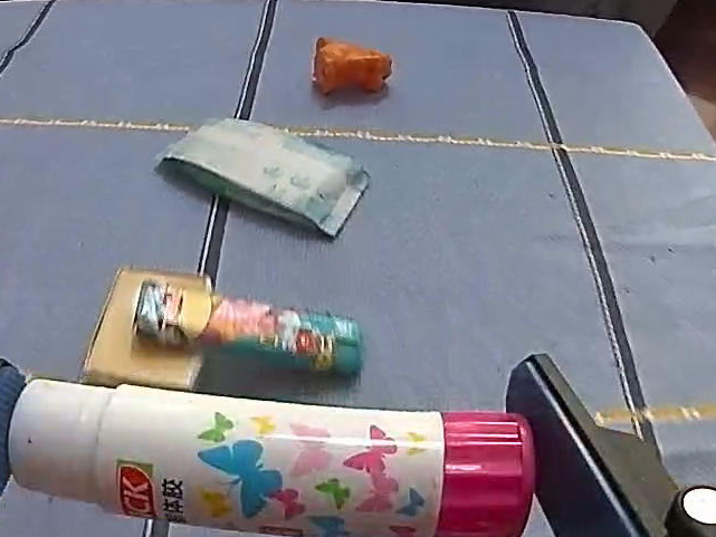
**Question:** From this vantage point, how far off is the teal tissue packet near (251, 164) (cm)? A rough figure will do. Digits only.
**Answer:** 31

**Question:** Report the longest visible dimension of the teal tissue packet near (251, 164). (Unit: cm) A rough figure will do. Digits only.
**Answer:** 9

